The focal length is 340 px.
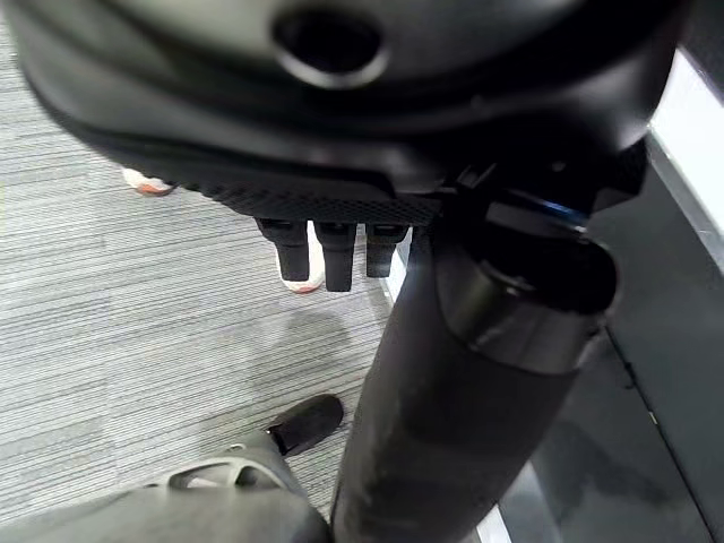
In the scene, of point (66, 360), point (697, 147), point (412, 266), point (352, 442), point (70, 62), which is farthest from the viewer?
point (66, 360)

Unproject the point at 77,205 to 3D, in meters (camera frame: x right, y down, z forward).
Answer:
(-0.557, -0.146, 0.631)

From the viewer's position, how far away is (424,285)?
7.6cm

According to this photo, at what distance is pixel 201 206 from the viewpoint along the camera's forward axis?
68.3 cm

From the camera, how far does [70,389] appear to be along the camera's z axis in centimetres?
53.4

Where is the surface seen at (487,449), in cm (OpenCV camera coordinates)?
(2.6, 3.9, 8.1)

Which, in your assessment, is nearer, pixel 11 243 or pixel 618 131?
pixel 618 131

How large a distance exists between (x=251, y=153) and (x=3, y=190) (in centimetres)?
87.4

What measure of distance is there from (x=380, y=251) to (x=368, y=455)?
0.245 feet

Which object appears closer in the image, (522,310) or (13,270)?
(522,310)

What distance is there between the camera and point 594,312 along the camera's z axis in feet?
0.202

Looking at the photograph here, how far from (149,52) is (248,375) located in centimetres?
61.1

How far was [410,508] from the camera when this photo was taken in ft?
0.319

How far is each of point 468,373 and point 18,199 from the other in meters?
0.878

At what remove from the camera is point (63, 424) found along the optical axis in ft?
1.699

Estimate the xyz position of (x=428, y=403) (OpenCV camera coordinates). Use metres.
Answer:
(0.012, 0.028, 0.080)

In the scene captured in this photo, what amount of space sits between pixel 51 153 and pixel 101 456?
0.574 metres

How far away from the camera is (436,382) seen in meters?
0.077

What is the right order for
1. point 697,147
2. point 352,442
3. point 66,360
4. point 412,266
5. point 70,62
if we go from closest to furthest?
point 70,62 < point 412,266 < point 352,442 < point 697,147 < point 66,360

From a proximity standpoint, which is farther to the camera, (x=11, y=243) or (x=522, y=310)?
(x=11, y=243)

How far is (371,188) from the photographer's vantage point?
6.7 centimetres

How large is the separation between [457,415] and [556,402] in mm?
21

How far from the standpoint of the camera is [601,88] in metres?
0.049
